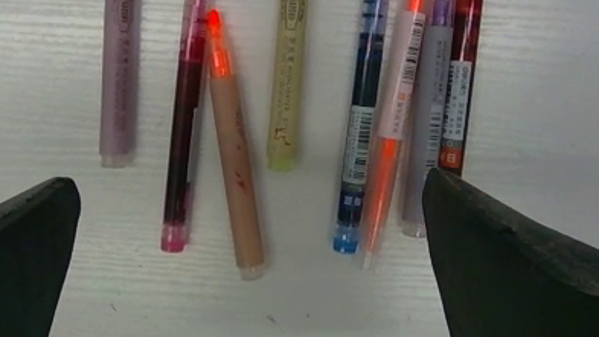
How far should I advance the hand so its fingertips are level with the purple pen near (119, 72)? 3.2 inches forward.
Where's the purple pen near (119, 72) relative to the claw, left or right? Left, no doubt.
